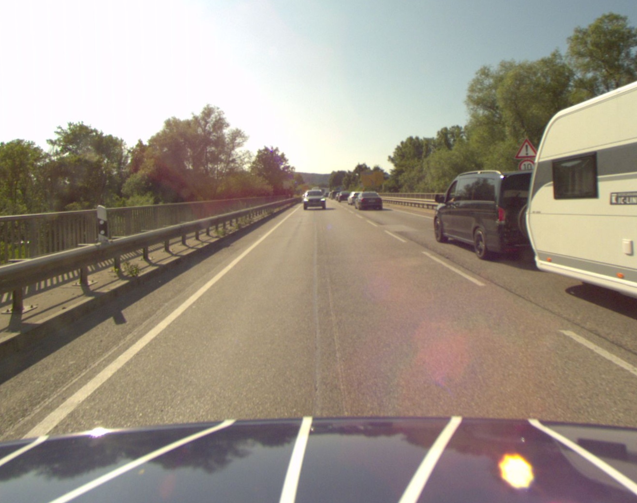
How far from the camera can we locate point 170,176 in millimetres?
52608

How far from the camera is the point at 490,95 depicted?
126 feet

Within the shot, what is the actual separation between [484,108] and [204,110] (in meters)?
32.7

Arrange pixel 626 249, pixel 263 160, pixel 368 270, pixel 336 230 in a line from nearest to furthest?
1. pixel 626 249
2. pixel 368 270
3. pixel 336 230
4. pixel 263 160

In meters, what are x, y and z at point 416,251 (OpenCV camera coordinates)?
(2.47, -0.06, 11.36)

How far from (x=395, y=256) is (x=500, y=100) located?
94.3ft

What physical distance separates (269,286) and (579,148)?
16.8ft

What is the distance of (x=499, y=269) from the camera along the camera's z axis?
8722mm

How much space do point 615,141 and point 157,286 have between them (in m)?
7.25

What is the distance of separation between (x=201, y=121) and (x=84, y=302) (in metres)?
50.6

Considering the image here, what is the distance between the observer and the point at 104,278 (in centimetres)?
793

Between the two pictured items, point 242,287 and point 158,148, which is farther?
point 158,148

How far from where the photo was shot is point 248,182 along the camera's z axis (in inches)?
2203

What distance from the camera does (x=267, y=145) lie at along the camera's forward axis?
7577cm

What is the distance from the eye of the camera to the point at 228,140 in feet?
201

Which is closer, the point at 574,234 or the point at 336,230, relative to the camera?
the point at 574,234

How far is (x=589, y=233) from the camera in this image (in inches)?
206

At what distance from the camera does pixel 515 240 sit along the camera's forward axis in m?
7.96

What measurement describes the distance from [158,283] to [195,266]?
1.86m

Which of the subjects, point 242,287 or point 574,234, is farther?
point 242,287

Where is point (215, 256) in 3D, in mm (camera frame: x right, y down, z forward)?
(-2722, 101, 11589)

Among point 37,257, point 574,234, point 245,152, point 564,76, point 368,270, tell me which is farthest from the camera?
point 245,152

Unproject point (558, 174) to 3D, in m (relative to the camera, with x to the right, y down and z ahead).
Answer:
(3.09, -1.01, 5.71)
